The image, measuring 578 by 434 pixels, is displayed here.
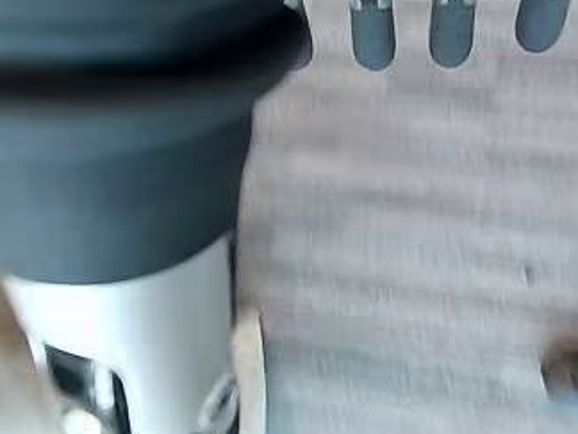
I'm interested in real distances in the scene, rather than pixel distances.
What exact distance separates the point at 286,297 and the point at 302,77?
270 millimetres

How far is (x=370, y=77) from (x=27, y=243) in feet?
2.142

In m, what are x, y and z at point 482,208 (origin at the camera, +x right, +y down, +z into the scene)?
(0.214, -0.010, 0.608)

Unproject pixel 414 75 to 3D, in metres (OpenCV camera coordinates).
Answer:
(0.151, -0.169, 0.655)

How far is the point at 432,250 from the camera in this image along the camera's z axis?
2.032 ft

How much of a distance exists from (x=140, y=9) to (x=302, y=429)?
0.642 m

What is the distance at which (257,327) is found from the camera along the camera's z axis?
0.667m

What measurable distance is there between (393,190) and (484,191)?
102 mm

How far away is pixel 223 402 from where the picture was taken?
0.097 meters

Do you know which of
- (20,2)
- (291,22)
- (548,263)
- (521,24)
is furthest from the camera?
(548,263)

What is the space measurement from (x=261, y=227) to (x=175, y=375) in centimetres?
61.0

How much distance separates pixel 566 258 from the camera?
574 millimetres

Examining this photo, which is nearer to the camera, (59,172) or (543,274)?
(59,172)

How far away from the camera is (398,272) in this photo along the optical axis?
628 mm

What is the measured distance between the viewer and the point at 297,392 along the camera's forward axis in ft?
2.114

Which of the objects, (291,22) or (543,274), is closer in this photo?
(291,22)

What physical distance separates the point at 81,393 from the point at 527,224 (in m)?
0.590

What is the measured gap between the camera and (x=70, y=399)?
0.075 m

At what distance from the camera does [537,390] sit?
56.8 centimetres

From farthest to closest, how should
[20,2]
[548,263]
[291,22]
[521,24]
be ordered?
[548,263]
[521,24]
[291,22]
[20,2]

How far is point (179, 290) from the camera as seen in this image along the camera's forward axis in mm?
64

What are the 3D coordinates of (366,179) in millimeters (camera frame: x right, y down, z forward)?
(92, -44, 655)

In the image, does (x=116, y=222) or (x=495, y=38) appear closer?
(x=116, y=222)
